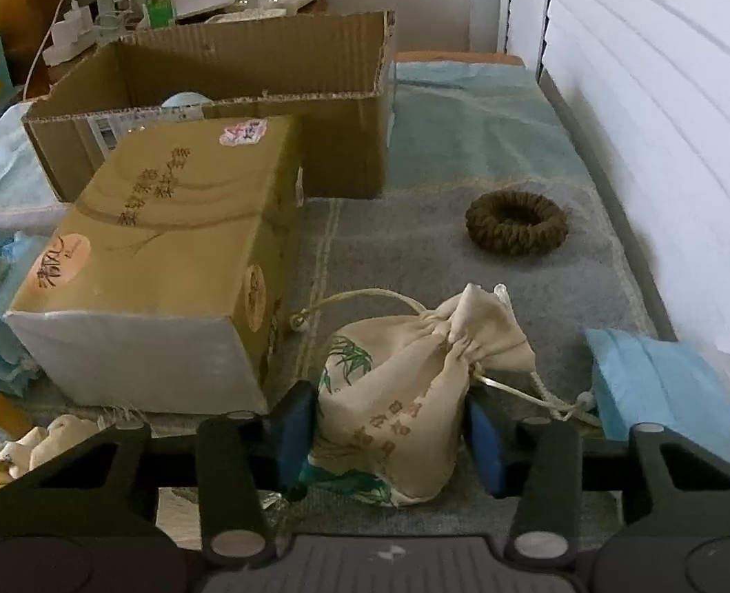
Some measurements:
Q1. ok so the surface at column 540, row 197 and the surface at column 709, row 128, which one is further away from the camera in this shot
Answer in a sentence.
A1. Seen from the camera, of the surface at column 540, row 197 and the surface at column 709, row 128 the further one is the surface at column 540, row 197.

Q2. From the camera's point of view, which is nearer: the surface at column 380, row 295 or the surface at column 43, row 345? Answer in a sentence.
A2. Between the surface at column 380, row 295 and the surface at column 43, row 345, the lens is nearest to the surface at column 43, row 345.

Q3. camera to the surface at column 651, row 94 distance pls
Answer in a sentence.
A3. The depth of the surface at column 651, row 94 is 224 mm.

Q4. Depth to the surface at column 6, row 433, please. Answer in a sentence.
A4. Looking through the camera, the surface at column 6, row 433 is about 185 mm away.

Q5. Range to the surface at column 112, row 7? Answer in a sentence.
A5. By my estimate, the surface at column 112, row 7 is 667 mm from the camera.

